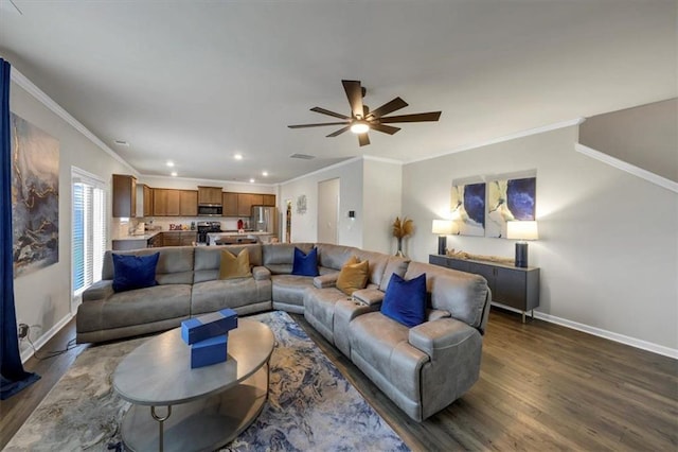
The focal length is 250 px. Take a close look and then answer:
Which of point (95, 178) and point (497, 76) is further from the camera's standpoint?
point (95, 178)

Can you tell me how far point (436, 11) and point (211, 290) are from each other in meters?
3.59

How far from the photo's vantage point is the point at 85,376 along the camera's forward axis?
86.4 inches

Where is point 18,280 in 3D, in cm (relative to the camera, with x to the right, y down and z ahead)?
(-297, 51, 235)

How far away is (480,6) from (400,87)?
0.99 meters

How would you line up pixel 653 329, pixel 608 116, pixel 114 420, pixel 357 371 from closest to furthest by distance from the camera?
pixel 114 420 < pixel 357 371 < pixel 653 329 < pixel 608 116

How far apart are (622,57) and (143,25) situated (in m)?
3.73

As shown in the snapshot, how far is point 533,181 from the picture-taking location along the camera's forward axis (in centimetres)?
368

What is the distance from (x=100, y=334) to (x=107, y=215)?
320cm

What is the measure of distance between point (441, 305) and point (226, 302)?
2633 mm

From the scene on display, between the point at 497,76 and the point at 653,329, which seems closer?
the point at 497,76

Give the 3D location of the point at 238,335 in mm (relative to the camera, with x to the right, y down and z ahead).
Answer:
(-820, 898, 2070)

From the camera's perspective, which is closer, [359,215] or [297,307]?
[297,307]

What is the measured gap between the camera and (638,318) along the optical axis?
9.52ft

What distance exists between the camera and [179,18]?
169cm

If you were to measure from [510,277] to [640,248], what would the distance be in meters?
1.33

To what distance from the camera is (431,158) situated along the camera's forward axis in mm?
5180

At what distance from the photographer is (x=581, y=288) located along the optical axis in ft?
10.9

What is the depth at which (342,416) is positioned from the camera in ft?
5.90

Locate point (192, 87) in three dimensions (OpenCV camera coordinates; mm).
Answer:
(-1507, -1420, 2596)

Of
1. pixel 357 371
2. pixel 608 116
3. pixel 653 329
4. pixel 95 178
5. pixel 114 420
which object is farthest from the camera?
pixel 95 178

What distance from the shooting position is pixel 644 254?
9.45 ft

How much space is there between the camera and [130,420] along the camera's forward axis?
1.68 metres
